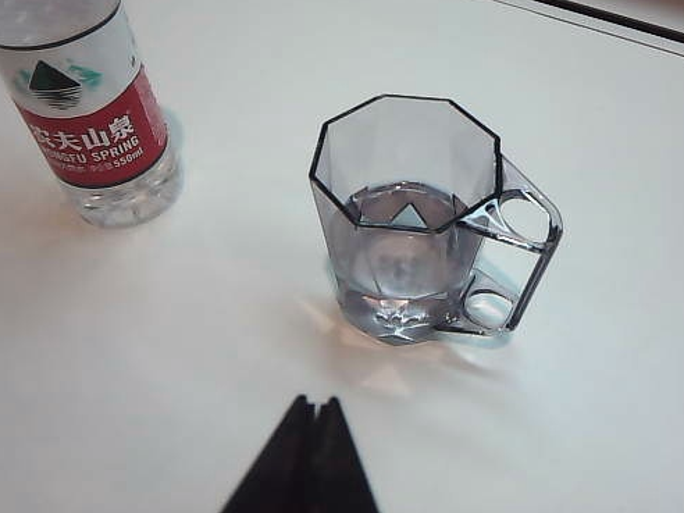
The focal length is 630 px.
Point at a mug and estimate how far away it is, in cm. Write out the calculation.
Position in the image: (413, 180)
Opposite edges: (411, 97), (466, 332)
Size in pixels = sqrt((466 - 411)^2 + (332 - 97)^2) = 241 px
Actual size: about 11.9 cm
Distance = focal length * actual size / size in pixels = 630 * 11.9 / 241 = 31.1 cm
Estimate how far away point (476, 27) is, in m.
0.49
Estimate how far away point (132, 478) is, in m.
0.27
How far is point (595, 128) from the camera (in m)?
0.42
